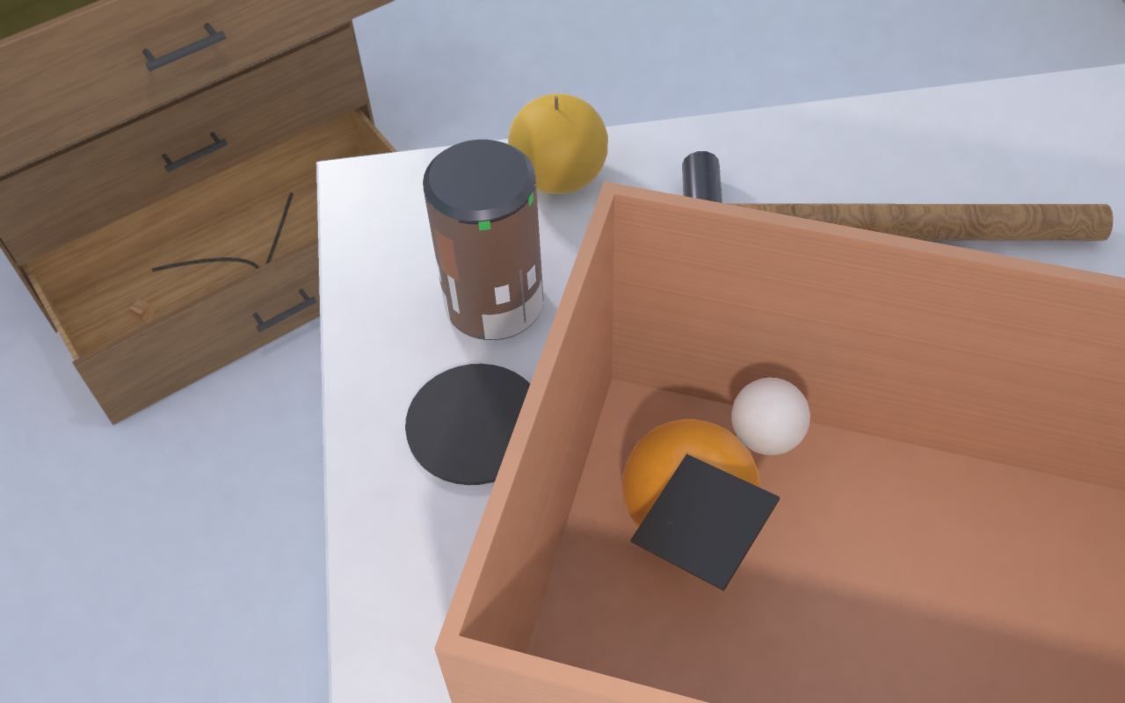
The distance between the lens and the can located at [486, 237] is sixty-five centimetres.
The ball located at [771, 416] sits sixty centimetres from the camera.
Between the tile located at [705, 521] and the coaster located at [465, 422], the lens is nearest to the tile.
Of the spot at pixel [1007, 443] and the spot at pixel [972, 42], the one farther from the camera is the spot at pixel [972, 42].
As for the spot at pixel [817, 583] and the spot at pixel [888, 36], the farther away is the spot at pixel [888, 36].
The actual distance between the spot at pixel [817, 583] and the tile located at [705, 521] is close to ten centimetres.
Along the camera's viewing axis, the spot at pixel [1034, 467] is sixty-six centimetres out.
